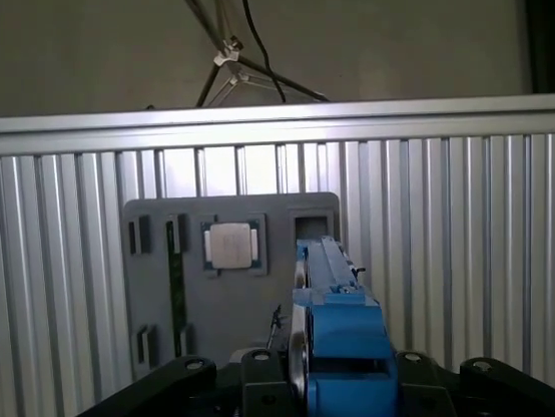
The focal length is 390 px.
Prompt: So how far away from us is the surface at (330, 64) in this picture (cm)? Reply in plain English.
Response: The camera is 112.8 centimeters from the surface at (330, 64).

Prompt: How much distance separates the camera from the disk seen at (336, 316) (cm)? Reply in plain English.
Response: Roughly 10.7 centimeters.

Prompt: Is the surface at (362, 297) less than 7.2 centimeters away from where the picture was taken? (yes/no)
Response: No

